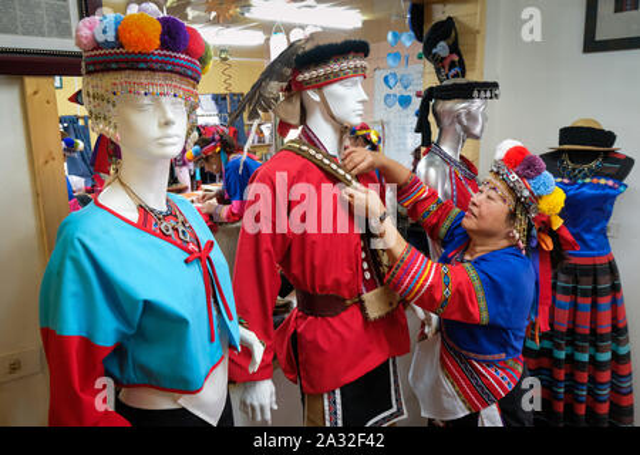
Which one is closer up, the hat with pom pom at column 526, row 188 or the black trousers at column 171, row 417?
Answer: the black trousers
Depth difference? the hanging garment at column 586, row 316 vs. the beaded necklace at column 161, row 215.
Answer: 3.9 feet
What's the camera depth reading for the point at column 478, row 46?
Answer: 9.8 feet
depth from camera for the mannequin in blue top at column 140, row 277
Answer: 3.8 feet
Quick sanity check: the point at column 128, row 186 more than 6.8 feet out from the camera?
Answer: no
